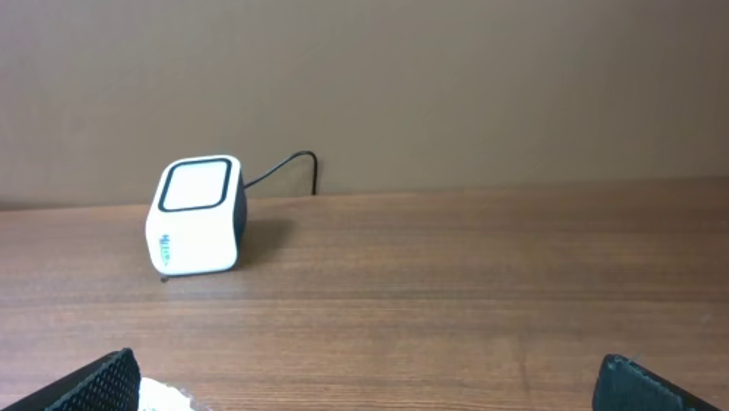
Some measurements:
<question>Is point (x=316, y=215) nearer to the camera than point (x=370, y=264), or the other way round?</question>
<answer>Point (x=370, y=264).</answer>
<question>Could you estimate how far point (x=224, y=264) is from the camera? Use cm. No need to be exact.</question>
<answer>49 centimetres.</answer>
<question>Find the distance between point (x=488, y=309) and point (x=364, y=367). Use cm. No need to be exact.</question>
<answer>12 centimetres.</answer>
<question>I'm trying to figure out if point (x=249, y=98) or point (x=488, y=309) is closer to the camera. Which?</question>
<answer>Point (x=488, y=309).</answer>
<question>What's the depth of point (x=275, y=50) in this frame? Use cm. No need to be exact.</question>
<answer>57 centimetres.</answer>
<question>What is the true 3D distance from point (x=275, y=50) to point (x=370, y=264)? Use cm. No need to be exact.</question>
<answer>28 centimetres.</answer>
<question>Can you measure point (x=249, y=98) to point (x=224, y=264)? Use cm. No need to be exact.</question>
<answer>22 centimetres.</answer>
